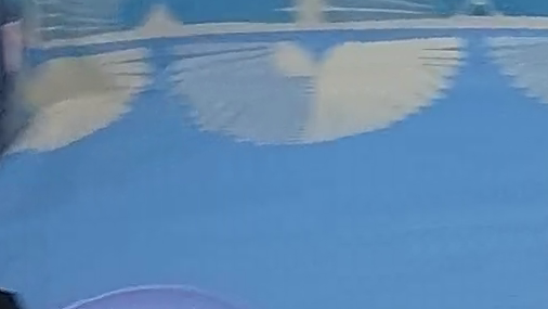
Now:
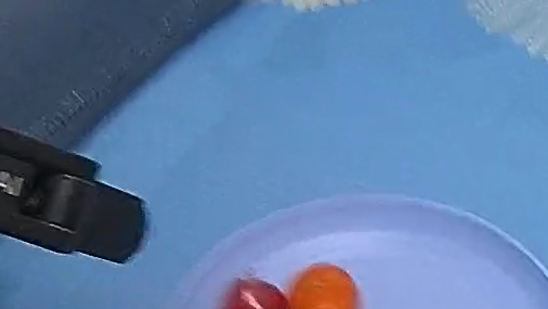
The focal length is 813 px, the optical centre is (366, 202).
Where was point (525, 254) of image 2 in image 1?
[248, 305]
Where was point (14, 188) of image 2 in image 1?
moved
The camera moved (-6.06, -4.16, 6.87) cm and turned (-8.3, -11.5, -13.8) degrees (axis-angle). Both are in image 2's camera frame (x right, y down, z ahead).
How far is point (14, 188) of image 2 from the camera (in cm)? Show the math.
Match in image 1: it moved, so can't triangulate
Estimated depth ≈ 15.3 cm
